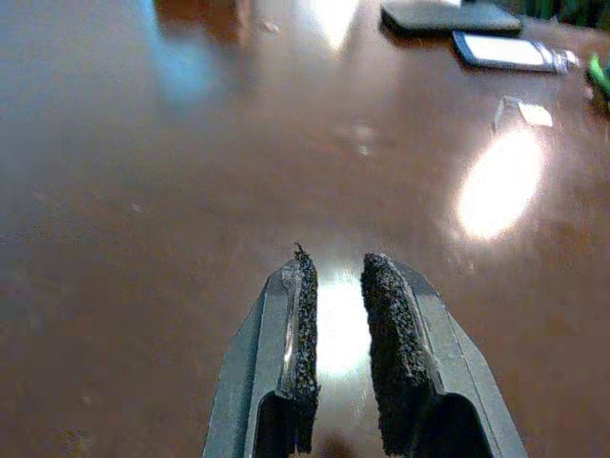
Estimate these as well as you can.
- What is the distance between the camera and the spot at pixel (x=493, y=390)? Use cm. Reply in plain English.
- 6.7 cm, roughly.
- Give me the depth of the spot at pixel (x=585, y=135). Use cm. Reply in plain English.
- Estimated at 29.0 cm.
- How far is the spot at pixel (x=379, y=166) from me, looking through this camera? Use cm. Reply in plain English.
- Depth: 23.8 cm.
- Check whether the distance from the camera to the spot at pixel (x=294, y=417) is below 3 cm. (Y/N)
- N.
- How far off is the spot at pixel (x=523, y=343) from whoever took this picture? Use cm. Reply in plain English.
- Somewhere near 15.7 cm.
